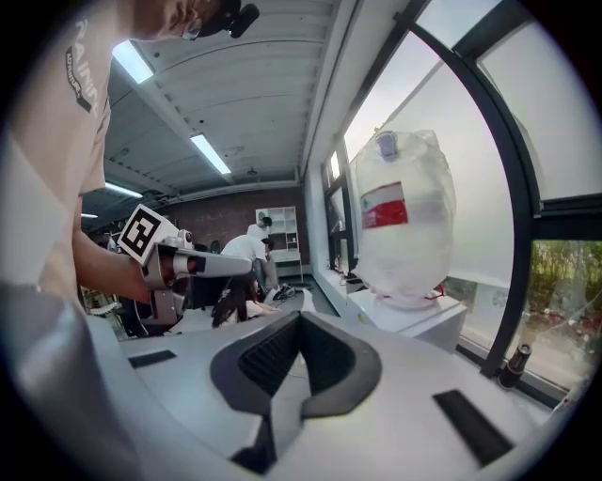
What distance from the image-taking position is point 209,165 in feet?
8.515

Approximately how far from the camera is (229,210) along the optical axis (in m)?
3.618

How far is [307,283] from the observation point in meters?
3.182

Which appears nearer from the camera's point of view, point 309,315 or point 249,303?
point 309,315

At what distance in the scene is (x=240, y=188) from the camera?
3.386 meters

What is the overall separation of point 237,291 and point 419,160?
130.1 centimetres

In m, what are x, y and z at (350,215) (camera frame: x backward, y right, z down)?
(-1.832, 0.626, -0.361)

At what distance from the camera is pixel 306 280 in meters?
3.484

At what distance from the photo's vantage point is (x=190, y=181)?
3.026 meters

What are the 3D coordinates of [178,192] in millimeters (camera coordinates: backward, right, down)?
(-3287, -3725, -1502)

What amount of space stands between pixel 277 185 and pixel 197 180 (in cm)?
217.2

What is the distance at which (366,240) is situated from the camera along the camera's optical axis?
0.381m

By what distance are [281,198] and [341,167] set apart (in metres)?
2.157

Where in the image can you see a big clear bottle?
[403,216]

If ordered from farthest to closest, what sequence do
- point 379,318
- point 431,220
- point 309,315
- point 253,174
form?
point 253,174, point 379,318, point 431,220, point 309,315

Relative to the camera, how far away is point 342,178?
189.1 centimetres

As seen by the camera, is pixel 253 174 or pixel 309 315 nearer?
pixel 309 315

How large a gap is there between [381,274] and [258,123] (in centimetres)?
259.2
